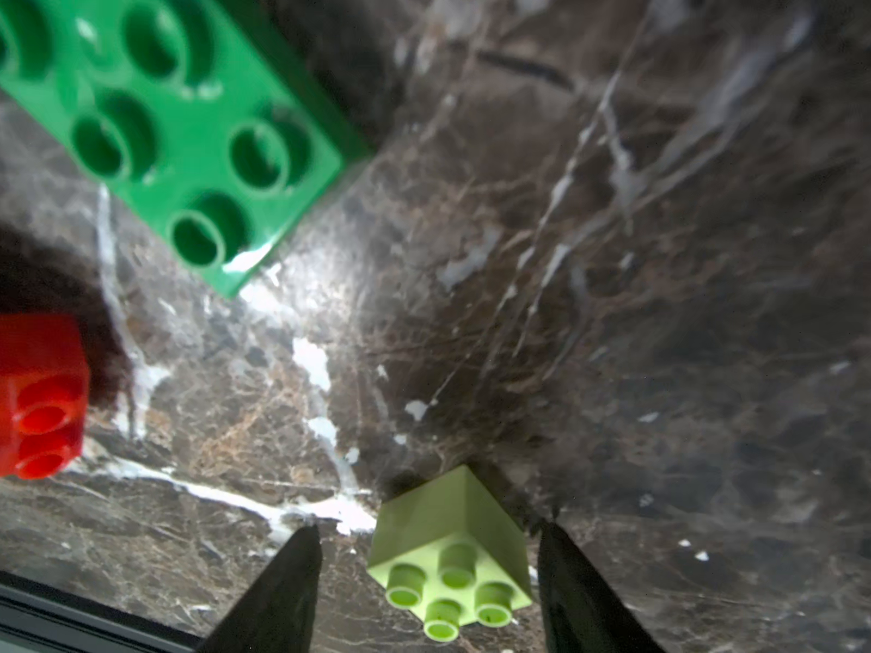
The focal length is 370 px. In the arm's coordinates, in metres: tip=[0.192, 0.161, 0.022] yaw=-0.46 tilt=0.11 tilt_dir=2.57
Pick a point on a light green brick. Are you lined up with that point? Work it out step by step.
Light green brick: pixel (448, 542)
Going straight down, the gripper lands at: (424, 544)
Error right in the picture ~ 0.006 m
Error up in the picture ~ 0.008 m
Picture right, in the arm's axes = (cos(yaw), sin(yaw)) = (cos(-0.46), sin(-0.46)) = (0.896, -0.444)
Picture up, in the arm's axes = (-sin(yaw), cos(yaw)) = (0.444, 0.896)
Move = error right * picture right + error up * picture up = 0.006 * (0.896, -0.444) + 0.008 * (0.444, 0.896) = (0.009, 0.005) m
Goal = tip + move = (0.192, 0.161) + (0.009, 0.005) = (0.201, 0.166) m
Distance to move = sqrt(0.009**2 + 0.005**2) = 0.010 m
Lined up (within 0.02 m)? 0.010 < 0.02, so yes
